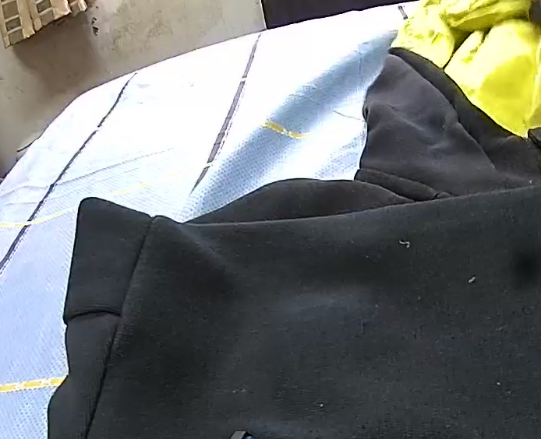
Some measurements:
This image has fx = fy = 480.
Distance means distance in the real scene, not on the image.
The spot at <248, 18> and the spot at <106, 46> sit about 0.415 meters from each other.
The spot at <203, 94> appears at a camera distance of 0.432 meters.
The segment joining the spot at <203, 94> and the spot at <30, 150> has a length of 0.211 meters.
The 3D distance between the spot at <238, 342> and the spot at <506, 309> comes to 0.083 meters.
